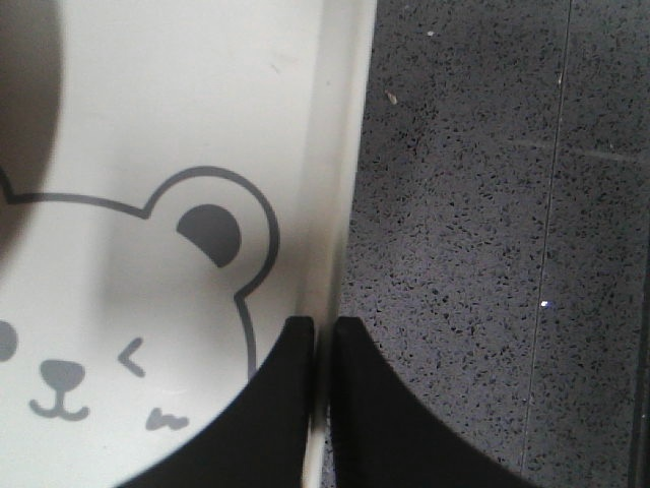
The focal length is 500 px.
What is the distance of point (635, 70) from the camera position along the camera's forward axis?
28.0 centimetres

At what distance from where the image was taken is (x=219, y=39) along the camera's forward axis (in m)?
0.141

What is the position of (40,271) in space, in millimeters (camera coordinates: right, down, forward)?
(-77, 12, 137)

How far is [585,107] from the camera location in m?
0.278

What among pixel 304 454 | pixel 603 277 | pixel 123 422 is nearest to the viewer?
pixel 304 454

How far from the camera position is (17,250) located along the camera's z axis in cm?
13.7

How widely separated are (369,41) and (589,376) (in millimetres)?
217

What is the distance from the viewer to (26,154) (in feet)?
0.452

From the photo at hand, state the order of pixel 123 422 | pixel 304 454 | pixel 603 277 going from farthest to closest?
pixel 603 277 > pixel 123 422 > pixel 304 454

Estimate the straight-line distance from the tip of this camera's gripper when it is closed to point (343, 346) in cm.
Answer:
2.2

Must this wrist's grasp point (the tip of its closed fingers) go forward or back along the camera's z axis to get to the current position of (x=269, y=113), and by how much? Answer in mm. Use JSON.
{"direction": "forward", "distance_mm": 20}

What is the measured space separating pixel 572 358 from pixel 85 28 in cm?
26.1

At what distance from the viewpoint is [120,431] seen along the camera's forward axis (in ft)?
0.449

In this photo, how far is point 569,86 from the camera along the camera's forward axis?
0.280 metres

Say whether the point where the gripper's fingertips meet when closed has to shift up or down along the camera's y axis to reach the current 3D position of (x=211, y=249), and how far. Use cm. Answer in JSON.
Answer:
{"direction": "up", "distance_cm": 2.4}

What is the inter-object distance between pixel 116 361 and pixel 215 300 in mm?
31

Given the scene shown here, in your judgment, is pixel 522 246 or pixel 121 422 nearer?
pixel 121 422

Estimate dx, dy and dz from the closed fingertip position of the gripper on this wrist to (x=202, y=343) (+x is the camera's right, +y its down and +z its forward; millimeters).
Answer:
(-34, 2, 17)

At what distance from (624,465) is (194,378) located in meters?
0.237

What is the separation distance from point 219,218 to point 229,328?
30 millimetres

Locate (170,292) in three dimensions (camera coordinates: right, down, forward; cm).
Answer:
(-4.3, 1.8, 13.7)

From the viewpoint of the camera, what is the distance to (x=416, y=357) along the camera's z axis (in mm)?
265

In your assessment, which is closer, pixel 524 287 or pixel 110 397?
pixel 110 397

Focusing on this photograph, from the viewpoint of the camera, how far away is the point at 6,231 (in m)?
0.137

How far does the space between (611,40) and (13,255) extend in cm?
30.4

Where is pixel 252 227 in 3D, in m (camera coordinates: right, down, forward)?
(-0.020, 0.000, 0.138)

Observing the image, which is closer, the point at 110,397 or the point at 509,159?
the point at 110,397
